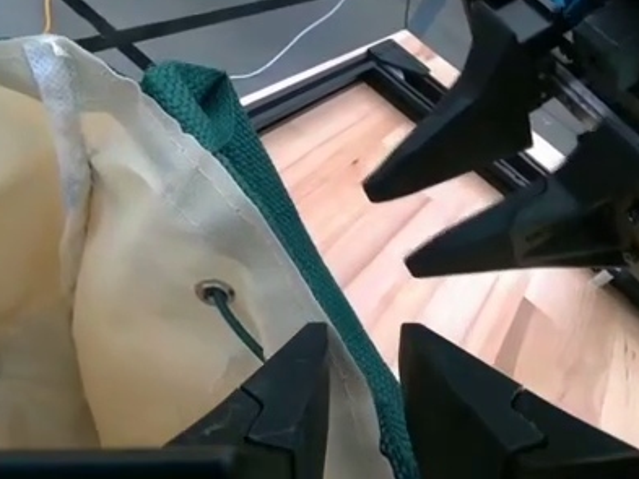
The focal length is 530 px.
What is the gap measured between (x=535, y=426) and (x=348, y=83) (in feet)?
1.661

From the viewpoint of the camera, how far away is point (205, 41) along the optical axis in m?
2.124

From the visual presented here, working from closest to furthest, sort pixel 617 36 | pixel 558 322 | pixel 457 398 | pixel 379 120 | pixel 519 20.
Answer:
pixel 457 398 < pixel 617 36 < pixel 519 20 < pixel 558 322 < pixel 379 120

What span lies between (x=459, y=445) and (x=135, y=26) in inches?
86.38

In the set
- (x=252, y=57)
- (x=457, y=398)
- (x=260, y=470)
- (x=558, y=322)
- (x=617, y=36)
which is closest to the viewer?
(x=260, y=470)

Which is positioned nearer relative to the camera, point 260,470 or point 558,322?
point 260,470

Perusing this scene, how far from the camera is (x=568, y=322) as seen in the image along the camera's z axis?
17.70 inches

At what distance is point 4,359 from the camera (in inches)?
7.64

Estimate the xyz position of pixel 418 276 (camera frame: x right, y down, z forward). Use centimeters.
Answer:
(3.4, 1.3, 18.2)

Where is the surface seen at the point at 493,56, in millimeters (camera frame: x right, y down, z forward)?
(62, -65, 189)

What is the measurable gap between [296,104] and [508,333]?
0.850 ft

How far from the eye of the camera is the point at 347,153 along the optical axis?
46.6 cm

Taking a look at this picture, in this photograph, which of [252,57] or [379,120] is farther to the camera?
[252,57]

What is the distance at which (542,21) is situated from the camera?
0.619ft

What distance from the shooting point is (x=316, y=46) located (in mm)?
2458

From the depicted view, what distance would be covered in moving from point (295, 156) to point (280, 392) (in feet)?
1.206

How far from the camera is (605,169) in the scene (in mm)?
150

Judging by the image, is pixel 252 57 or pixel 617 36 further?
pixel 252 57

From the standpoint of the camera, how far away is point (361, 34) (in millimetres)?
2736

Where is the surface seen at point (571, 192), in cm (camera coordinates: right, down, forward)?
(7.6, -1.4, 15.9)

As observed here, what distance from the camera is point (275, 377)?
78mm

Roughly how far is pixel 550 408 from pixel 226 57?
2.209 m

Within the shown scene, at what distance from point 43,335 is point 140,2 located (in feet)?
7.293
